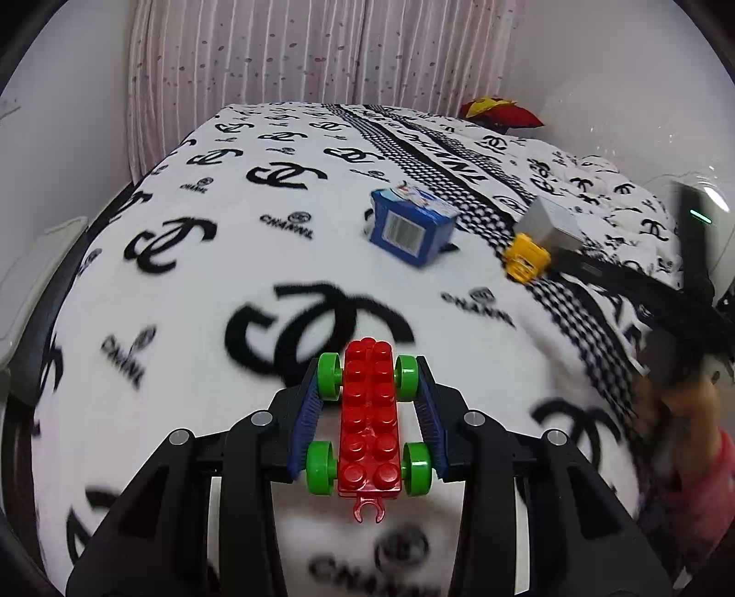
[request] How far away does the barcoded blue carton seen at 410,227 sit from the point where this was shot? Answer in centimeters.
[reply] Its depth is about 23.2 centimeters.
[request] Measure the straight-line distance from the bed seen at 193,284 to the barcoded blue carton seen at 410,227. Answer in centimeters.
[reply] Best guess: 18.4 centimeters.
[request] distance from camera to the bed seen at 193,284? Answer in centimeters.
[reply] The depth is 18.9 centimeters.
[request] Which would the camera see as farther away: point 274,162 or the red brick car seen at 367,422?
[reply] Point 274,162 is more distant.
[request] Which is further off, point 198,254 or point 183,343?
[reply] Point 198,254, by depth.
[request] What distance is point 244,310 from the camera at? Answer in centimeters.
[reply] Estimated at 18.0 centimeters.
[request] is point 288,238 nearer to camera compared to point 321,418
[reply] No
